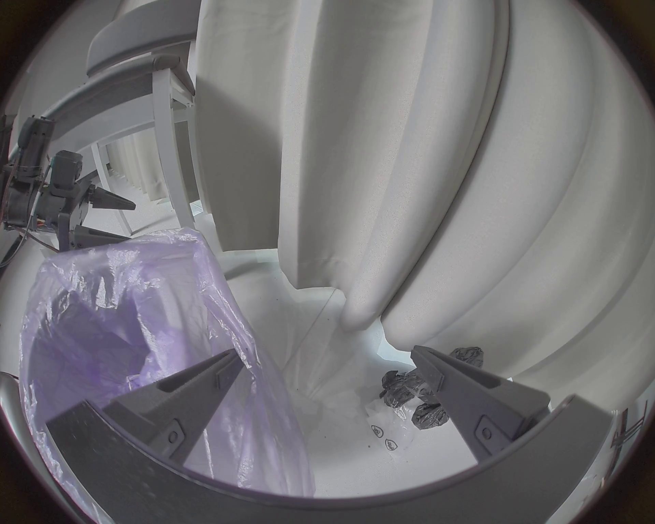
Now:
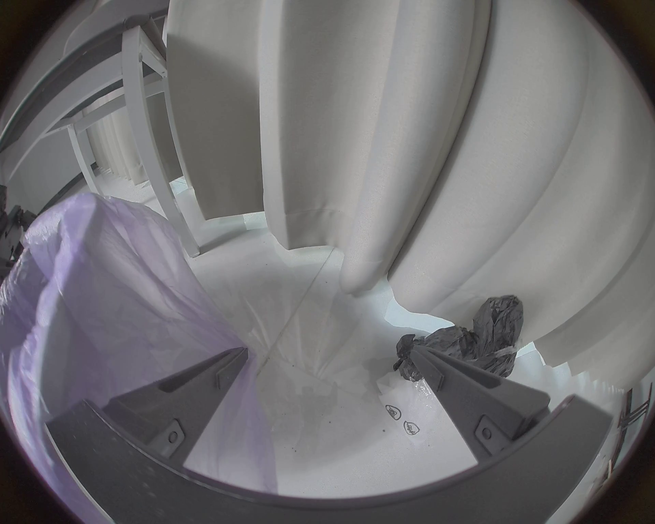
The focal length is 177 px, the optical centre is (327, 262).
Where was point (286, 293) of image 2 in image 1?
[293, 326]
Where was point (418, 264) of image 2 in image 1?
[404, 313]
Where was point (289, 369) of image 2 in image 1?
[293, 392]
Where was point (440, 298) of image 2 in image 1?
[421, 341]
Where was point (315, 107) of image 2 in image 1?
[330, 182]
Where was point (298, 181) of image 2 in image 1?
[311, 238]
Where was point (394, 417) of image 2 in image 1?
[377, 435]
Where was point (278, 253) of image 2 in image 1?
[288, 290]
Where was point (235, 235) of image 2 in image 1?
[248, 269]
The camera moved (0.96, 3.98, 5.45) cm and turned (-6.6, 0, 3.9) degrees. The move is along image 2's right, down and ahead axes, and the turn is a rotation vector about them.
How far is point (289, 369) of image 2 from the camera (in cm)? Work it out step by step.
Same point in image 1: (293, 392)
Lens distortion: too large to triangulate
Estimated depth ≈ 22.1 cm
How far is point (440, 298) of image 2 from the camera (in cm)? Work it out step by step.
Same point in image 1: (421, 341)
Lens distortion: too large to triangulate
Estimated depth ≈ 21.3 cm
